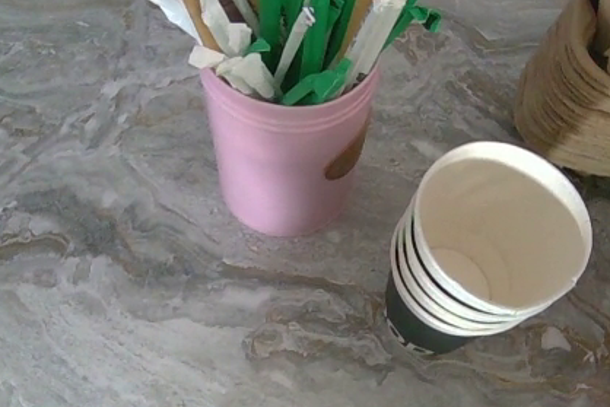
Horizontal direction for moving the white paper cup at (502, 223) to the pink cup at (288, 158)? (left/right)
left

Quick check: is the white paper cup at (502, 223) narrow enough for fingers that open to 20 centimetres? Return a boolean.
true

Against the pink cup at (288, 158), is the white paper cup at (502, 223) down or up in the picture?
down

